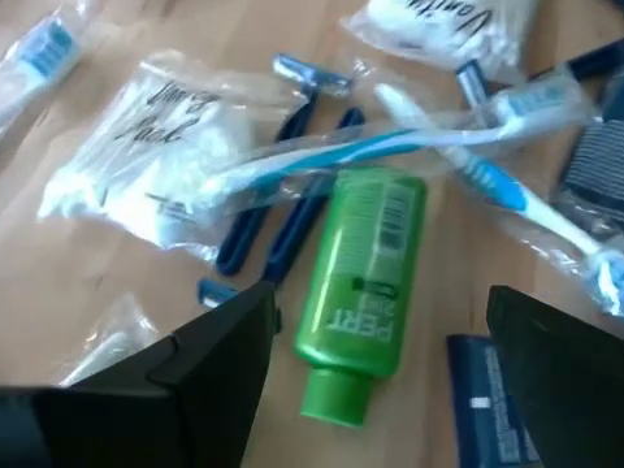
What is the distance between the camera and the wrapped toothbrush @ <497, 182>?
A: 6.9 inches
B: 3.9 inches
A
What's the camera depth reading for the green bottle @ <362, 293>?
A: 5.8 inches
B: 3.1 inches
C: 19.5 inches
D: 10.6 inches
A
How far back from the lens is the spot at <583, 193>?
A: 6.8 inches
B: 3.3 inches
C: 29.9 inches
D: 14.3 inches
A
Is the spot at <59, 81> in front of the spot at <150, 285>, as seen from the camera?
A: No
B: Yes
A
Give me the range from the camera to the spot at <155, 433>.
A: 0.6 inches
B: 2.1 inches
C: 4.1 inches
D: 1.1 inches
B
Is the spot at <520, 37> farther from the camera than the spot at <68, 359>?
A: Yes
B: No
A
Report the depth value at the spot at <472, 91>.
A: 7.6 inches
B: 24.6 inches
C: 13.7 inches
A
